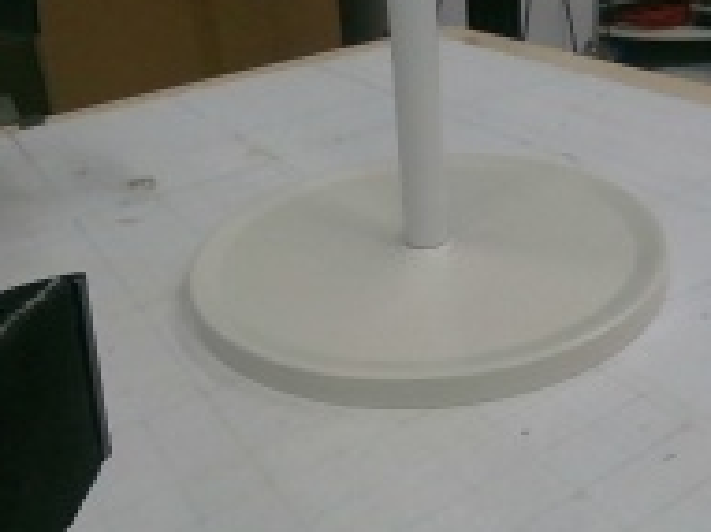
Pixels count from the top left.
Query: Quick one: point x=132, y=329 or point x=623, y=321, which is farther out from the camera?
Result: Point x=132, y=329.
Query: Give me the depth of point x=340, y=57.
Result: ~739mm.
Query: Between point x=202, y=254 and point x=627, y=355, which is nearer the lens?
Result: Point x=627, y=355.
